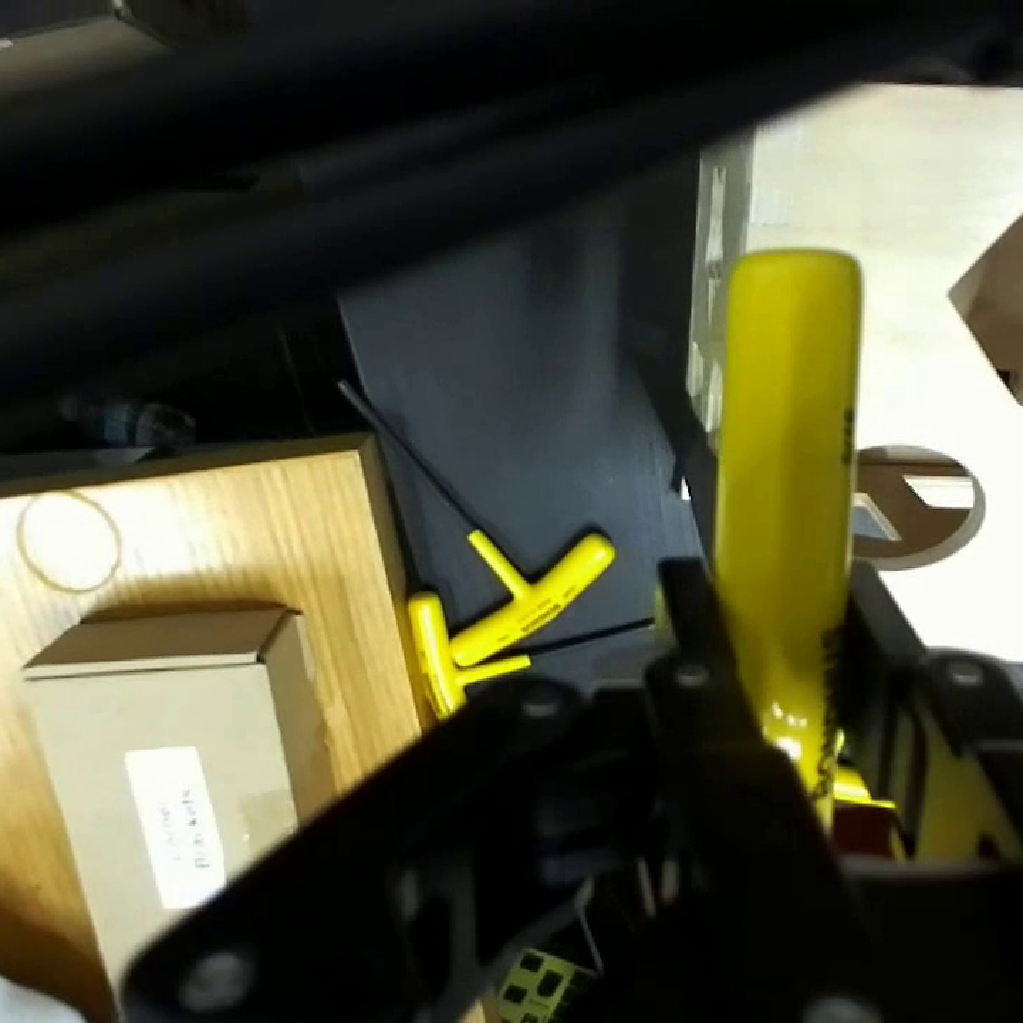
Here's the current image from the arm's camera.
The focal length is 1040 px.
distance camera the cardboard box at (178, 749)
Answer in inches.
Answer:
14.5
